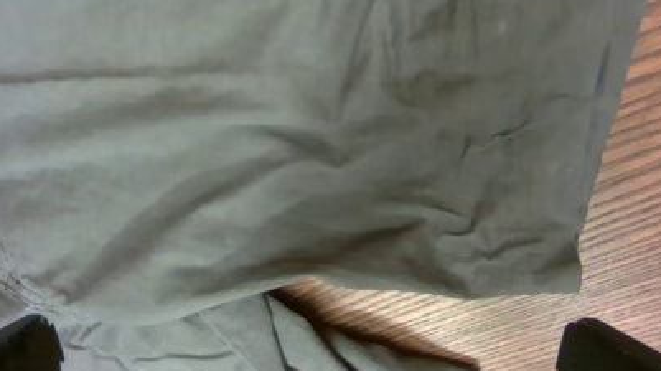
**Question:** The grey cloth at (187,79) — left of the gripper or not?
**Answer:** yes

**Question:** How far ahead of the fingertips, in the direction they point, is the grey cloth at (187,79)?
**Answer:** 16.9 centimetres

